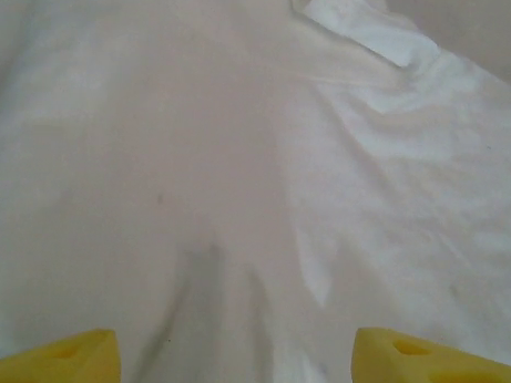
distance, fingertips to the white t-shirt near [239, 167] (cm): 11.2
